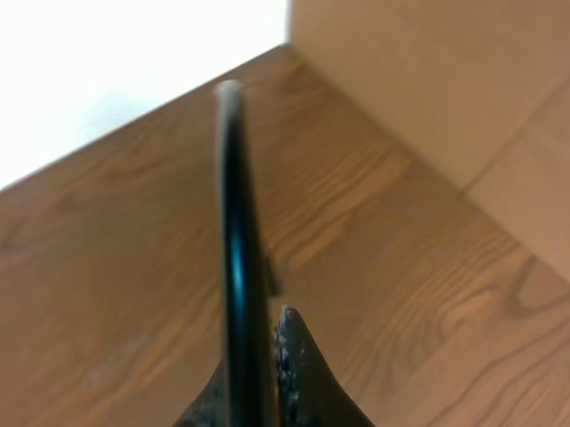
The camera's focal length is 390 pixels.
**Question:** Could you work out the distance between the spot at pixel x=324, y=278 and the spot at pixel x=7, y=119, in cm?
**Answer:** The distance from the spot at pixel x=324, y=278 to the spot at pixel x=7, y=119 is 44.5 centimetres.

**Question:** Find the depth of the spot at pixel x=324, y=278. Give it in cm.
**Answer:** The camera sees the spot at pixel x=324, y=278 at a depth of 50.3 centimetres.

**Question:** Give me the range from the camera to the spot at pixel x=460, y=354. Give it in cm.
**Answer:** Measured from the camera, the spot at pixel x=460, y=354 is 46.7 centimetres away.

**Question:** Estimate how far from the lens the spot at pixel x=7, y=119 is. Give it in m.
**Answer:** The spot at pixel x=7, y=119 sits 0.455 metres from the camera.

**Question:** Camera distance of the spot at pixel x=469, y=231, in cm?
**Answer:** The distance from the camera to the spot at pixel x=469, y=231 is 55.0 centimetres.

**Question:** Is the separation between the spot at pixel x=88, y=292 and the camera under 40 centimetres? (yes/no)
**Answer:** no

